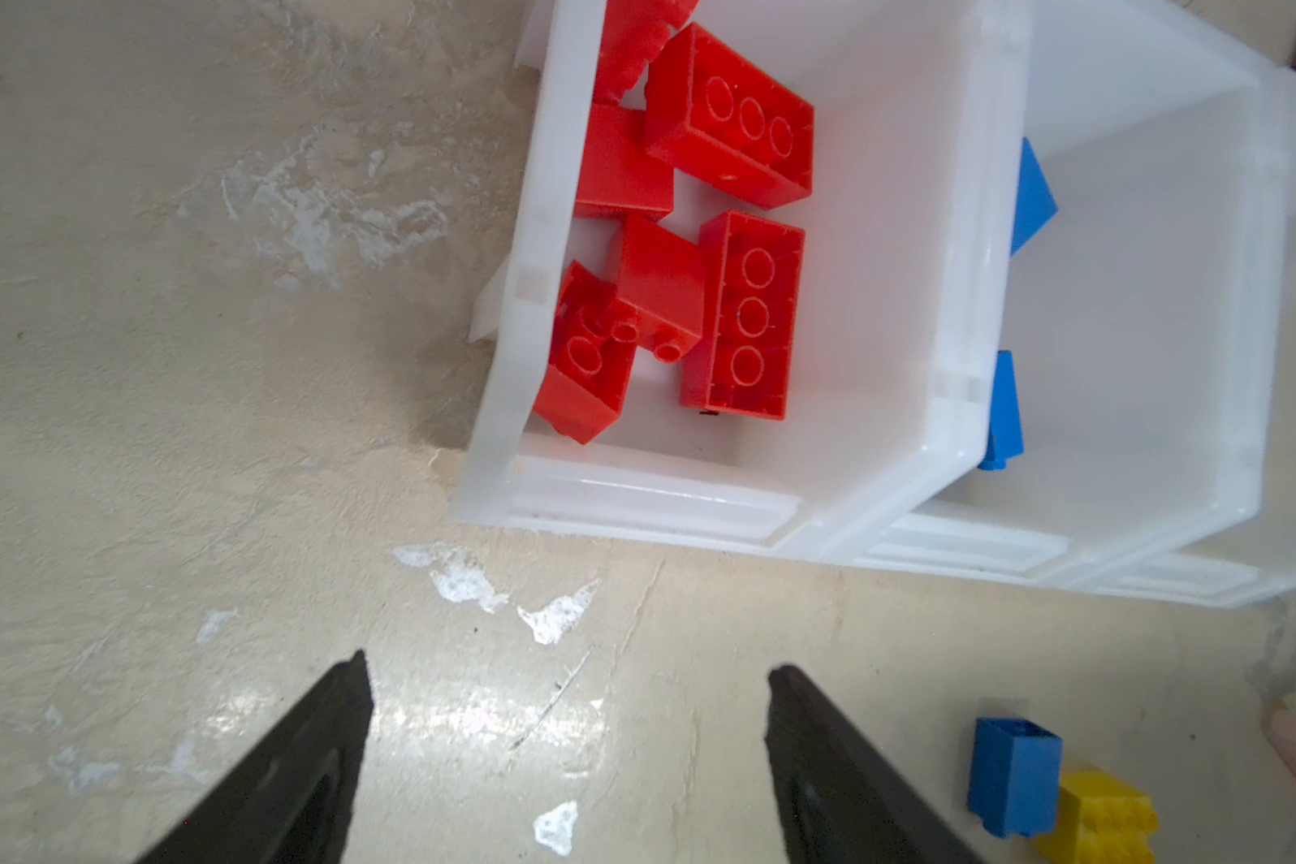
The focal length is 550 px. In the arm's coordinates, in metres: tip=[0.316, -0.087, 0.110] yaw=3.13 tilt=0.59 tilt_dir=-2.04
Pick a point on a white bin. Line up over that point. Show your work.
White bin: at (870, 5)
Spot straight below the gripper: (488, 564)
Gap right in the image ≈ 0.111 m
Gap up in the image ≈ 0.167 m
Image right, in the arm's axes = (cos(yaw), sin(yaw)) = (cos(3.13), sin(3.13)) = (-1.000, 0.012)
Image up, in the arm's axes = (-sin(yaw), cos(yaw)) = (-0.012, -1.000)
Move = gap right · image right + gap up · image up = 0.111 · (-1.000, 0.012) + 0.167 · (-0.012, -1.000) = (-0.113, -0.166) m
Target = tip + move = (0.316, -0.087) + (-0.113, -0.166) = (0.203, -0.253) m
Distance to move = √((-0.113)² + (-0.166)²) = 0.201 m
Lined up to begin with (within 0.02 m)? 0.201 ≥ 0.02, so no
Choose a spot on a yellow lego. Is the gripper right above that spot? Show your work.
Yellow lego: at (1097, 844)
Spot straight below the gripper: (488, 564)
Gap right in the image ≈ 0.269 m
Gap up in the image ≈ -0.130 m
Image right, in the arm's axes = (cos(yaw), sin(yaw)) = (cos(3.13), sin(3.13)) = (-1.000, 0.012)
Image up, in the arm's axes = (-sin(yaw), cos(yaw)) = (-0.012, -1.000)
Move = gap right · image right + gap up · image up = 0.269 · (-1.000, 0.012) + (-0.130) · (-0.012, -1.000) = (-0.267, 0.133) m
Target = tip + move = (0.316, -0.087) + (-0.267, 0.133) = (0.049, 0.046) m
Distance to move = √((-0.267)² + 0.133²) = 0.298 m
Lined up (within 0.02 m)? 0.298 ≥ 0.02, so no
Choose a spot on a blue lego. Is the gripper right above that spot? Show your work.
Blue lego: at (1016, 762)
Spot straight below the gripper: (488, 564)
Gap right in the image ≈ 0.226 m
Gap up in the image ≈ -0.092 m
Image right, in the arm's axes = (cos(yaw), sin(yaw)) = (cos(3.13), sin(3.13)) = (-1.000, 0.012)
Image up, in the arm's axes = (-sin(yaw), cos(yaw)) = (-0.012, -1.000)
Move = gap right · image right + gap up · image up = 0.226 · (-1.000, 0.012) + (-0.092) · (-0.012, -1.000) = (-0.225, 0.095) m
Target = tip + move = (0.316, -0.087) + (-0.225, 0.095) = (0.091, 0.008) m
Distance to move = √((-0.225)² + 0.095²) = 0.244 m
Lined up (within 0.02 m)? 0.244 ≥ 0.02, so no
